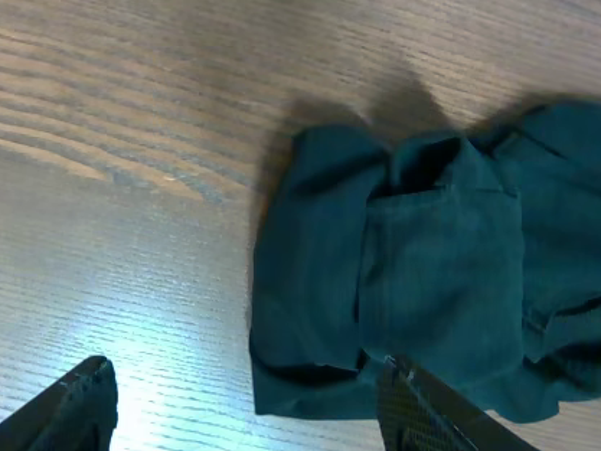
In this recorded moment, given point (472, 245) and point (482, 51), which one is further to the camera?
point (482, 51)

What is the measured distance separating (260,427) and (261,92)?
22.1cm

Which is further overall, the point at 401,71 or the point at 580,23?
the point at 580,23

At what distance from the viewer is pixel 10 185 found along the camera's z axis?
0.272m

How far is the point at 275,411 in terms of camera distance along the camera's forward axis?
297 mm

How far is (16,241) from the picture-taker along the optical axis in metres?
0.273

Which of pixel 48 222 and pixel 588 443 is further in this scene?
pixel 588 443

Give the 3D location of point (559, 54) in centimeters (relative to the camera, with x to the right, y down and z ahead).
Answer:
(18.6, -12.5, 35.6)

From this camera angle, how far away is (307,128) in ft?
0.961

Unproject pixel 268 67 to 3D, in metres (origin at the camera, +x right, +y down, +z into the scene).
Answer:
(-0.022, -0.105, 0.308)

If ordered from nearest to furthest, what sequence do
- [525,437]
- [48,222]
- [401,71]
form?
[48,222]
[401,71]
[525,437]

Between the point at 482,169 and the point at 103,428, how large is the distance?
0.222 metres

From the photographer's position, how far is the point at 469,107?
1.116ft

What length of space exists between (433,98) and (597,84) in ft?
0.423

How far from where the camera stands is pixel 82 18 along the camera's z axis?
0.280m

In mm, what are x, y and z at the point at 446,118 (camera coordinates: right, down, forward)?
(100, -74, 336)

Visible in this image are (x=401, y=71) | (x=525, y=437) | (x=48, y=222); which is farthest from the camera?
(x=525, y=437)

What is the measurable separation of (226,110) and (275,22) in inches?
2.69

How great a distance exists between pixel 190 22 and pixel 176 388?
23.8 cm

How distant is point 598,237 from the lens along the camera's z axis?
311 mm

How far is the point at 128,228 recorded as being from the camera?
0.289m

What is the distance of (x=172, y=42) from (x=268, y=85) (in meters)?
0.069

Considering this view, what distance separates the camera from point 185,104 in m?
0.296
